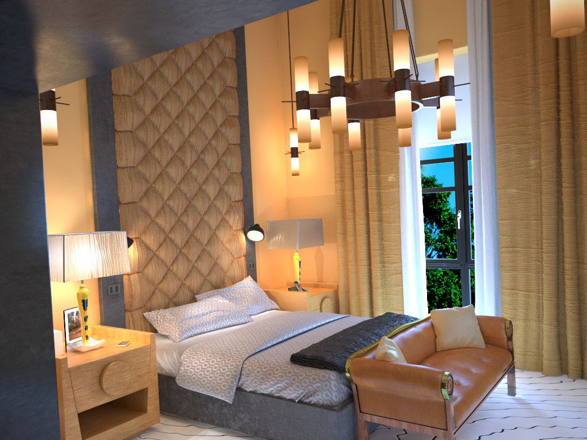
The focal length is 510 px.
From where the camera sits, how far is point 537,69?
4336mm

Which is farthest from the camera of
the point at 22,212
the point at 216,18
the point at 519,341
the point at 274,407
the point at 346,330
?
the point at 519,341

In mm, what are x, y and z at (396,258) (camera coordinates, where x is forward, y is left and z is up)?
(5177, -1048, -279)

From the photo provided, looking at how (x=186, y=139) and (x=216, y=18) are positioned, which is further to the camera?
(x=186, y=139)

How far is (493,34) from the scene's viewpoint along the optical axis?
14.8 feet

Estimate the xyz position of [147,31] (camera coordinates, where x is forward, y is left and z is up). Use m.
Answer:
(1.66, 0.48, 0.65)

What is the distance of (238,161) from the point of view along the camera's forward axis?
17.2 ft

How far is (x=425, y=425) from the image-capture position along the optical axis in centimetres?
281

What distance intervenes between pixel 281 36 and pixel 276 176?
5.46ft

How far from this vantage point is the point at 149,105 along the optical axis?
4337 millimetres

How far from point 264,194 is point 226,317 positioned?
1829 mm

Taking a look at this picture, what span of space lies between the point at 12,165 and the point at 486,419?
130 inches

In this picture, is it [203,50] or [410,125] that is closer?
[410,125]

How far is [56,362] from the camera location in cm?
304

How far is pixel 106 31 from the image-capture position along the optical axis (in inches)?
64.7

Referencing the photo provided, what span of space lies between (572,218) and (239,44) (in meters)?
3.62

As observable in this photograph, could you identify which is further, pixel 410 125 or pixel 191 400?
pixel 191 400

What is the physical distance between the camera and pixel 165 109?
4516 mm

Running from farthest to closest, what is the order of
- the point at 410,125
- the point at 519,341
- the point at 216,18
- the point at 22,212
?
the point at 519,341
the point at 410,125
the point at 22,212
the point at 216,18

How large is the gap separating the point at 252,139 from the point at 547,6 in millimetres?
3031

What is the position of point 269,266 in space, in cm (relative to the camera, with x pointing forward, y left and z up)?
(580, 27, -41)

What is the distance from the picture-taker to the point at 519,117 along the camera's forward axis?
174 inches

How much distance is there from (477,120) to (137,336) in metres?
3.50
